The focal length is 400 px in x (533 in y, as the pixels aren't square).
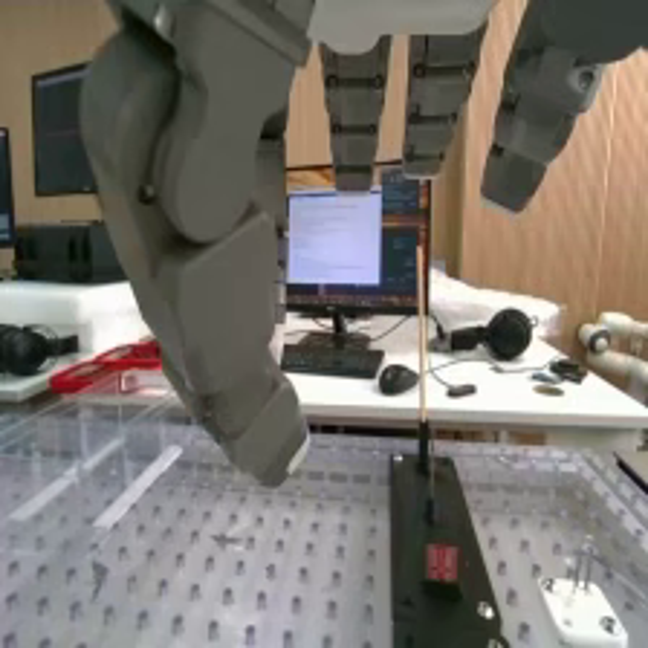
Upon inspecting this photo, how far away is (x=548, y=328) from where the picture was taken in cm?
111.9

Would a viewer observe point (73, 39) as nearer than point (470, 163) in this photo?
No

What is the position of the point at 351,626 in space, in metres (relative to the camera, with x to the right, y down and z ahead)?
(0.015, 0.145, 0.250)

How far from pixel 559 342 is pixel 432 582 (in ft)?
8.382

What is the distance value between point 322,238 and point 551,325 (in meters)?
0.675

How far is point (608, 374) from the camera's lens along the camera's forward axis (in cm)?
230.8

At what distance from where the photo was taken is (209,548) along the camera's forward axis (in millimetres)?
313

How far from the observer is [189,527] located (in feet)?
1.097

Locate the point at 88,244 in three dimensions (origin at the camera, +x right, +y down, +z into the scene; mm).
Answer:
(-695, -171, 1141)

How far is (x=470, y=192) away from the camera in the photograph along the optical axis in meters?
2.376

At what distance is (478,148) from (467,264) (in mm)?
520

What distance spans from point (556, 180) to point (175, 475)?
2.573 m

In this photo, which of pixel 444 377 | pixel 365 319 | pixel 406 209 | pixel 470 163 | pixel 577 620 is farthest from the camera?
pixel 470 163

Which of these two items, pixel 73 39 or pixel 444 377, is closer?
pixel 444 377

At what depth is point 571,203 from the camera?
2.351 meters

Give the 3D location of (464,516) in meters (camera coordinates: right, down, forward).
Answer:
(0.115, 0.124, 0.334)

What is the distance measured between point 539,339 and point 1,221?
1798 millimetres

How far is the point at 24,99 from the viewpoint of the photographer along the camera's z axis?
2.894m

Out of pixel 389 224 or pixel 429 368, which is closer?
pixel 429 368

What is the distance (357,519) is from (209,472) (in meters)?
0.165

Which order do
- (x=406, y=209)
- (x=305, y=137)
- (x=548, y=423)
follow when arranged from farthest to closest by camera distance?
1. (x=305, y=137)
2. (x=406, y=209)
3. (x=548, y=423)

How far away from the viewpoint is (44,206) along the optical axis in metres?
2.943

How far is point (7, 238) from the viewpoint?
137.8 centimetres
